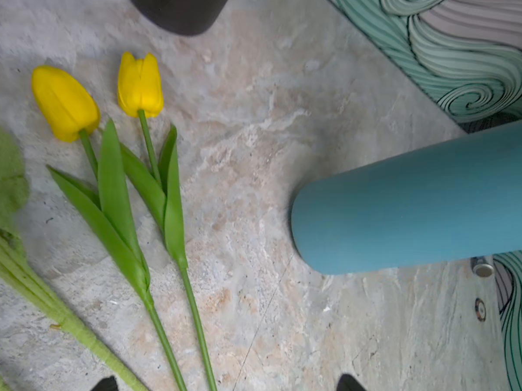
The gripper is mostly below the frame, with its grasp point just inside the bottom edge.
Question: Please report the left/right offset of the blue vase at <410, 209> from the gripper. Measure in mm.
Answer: Roughly 141 millimetres right.

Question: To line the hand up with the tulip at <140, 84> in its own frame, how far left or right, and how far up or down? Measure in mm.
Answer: The sideways and vertical offset from the gripper's axis to the tulip at <140, 84> is 66 millimetres left and 73 millimetres up.

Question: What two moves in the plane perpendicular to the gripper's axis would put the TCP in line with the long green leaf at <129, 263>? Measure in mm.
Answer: The gripper should go 70 millimetres left and 34 millimetres down.

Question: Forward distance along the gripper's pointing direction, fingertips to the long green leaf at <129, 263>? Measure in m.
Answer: Around 0.113 metres forward.

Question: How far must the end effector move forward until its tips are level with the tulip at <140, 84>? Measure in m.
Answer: 0.182 metres from the fingertips.

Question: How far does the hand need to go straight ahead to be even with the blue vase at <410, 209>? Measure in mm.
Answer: Around 141 millimetres forward.

